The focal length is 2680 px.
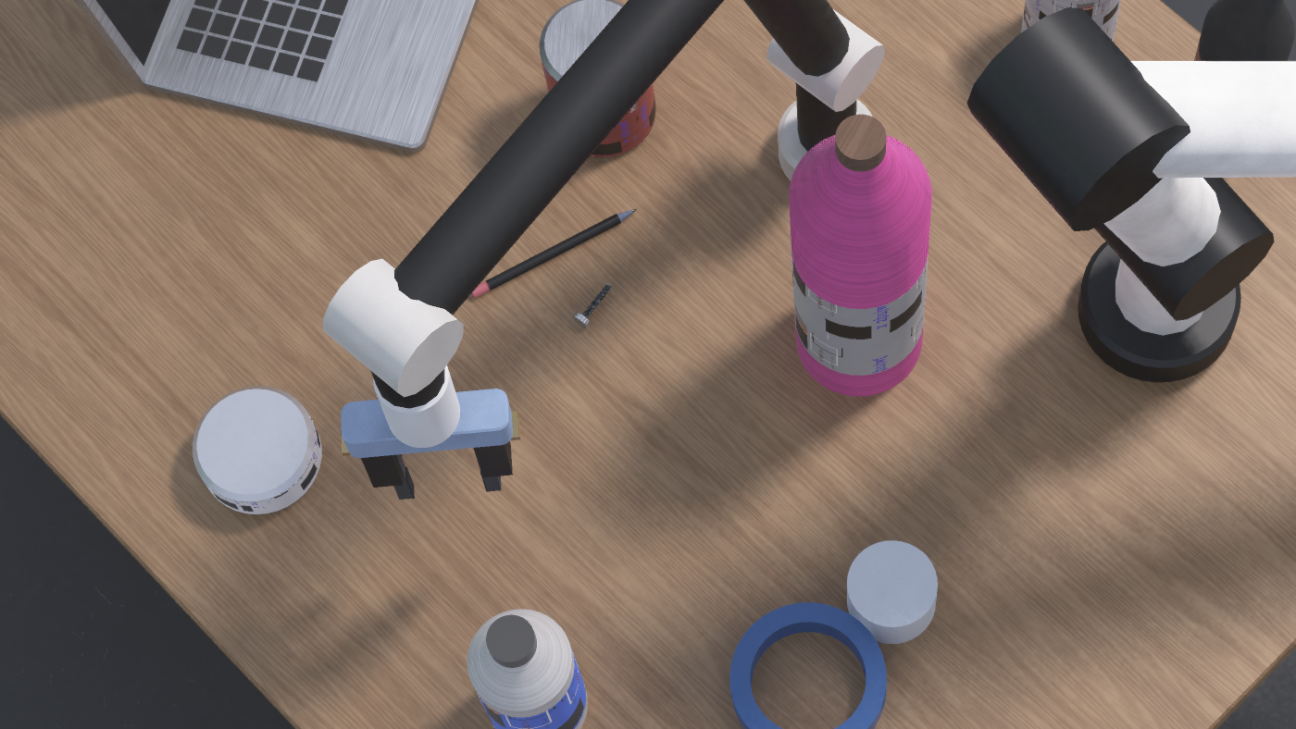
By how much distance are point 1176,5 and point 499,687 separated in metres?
1.268

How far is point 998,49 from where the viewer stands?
76.46 inches

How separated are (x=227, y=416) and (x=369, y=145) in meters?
0.240

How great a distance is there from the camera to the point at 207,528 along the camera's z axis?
1.847m

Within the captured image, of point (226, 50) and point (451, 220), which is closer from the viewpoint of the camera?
point (451, 220)

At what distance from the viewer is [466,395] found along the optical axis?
1.620 m

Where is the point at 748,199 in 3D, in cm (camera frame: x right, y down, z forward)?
(7.2, -11.8, 191.2)

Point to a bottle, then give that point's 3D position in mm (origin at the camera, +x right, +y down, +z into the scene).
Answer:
(527,673), at (-75, 190, 1653)

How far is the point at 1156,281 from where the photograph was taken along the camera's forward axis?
5.591ft

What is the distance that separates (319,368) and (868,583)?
0.421 metres

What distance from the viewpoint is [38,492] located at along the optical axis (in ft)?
8.263

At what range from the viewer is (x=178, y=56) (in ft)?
6.476

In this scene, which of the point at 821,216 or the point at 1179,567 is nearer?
the point at 821,216

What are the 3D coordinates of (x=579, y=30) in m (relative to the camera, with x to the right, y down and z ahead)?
(-0.047, -0.230, 1.847)

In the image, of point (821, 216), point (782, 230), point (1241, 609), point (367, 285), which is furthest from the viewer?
point (782, 230)

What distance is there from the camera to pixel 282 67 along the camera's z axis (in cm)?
196.3

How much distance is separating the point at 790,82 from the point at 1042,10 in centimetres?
19.7

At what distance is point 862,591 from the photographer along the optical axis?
1.756 meters
